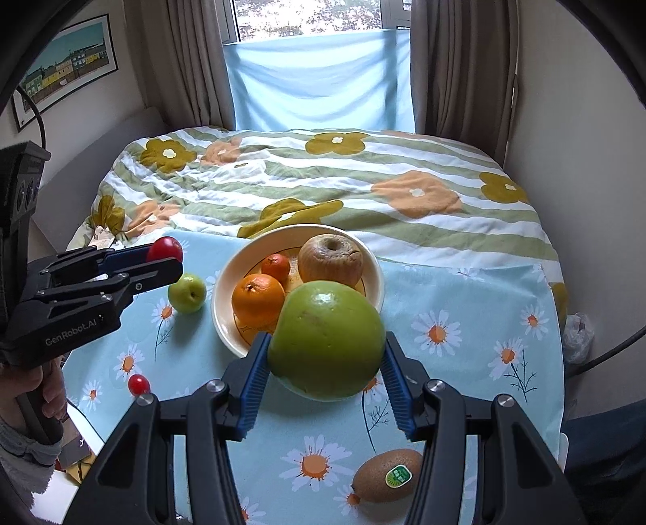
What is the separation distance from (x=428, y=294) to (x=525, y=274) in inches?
7.18

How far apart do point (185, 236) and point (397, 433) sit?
0.454m

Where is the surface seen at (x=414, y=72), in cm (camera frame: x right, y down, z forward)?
(46.2, -103.5, 88.0)

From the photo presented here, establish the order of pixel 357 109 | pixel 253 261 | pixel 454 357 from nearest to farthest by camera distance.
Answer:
pixel 454 357
pixel 253 261
pixel 357 109

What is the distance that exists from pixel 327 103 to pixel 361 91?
0.726 ft

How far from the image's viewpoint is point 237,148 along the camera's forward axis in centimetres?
104.3

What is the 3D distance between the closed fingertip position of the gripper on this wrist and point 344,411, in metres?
0.134

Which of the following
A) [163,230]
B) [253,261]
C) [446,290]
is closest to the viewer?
[446,290]

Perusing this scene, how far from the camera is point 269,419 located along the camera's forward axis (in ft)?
0.714

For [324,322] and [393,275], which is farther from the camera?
[393,275]

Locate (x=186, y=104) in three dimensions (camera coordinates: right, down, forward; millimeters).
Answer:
(-853, -1068, 1092)

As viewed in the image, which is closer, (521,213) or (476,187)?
(521,213)

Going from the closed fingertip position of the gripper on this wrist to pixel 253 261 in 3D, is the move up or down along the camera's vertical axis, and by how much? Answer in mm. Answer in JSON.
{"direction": "up", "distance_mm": 56}

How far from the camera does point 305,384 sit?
0.089 metres

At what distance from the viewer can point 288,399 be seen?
23.1 cm

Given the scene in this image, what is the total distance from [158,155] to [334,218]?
1.008 metres

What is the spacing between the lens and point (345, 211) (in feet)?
2.130

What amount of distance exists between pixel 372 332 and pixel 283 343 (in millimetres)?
35

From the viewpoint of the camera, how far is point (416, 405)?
67 mm

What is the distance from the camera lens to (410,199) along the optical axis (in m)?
0.692

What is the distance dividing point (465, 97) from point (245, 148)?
1.161m

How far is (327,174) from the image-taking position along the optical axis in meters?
0.826

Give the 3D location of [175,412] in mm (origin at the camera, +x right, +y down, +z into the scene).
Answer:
(-48, 45, 61)

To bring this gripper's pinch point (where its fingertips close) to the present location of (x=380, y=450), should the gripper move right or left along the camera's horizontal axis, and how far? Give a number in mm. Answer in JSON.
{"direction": "right", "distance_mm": 53}

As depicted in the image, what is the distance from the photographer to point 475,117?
0.937 meters

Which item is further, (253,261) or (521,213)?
(521,213)

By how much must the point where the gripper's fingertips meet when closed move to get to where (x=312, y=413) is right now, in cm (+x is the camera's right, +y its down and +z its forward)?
(-1.2, 10.0, 9.1)
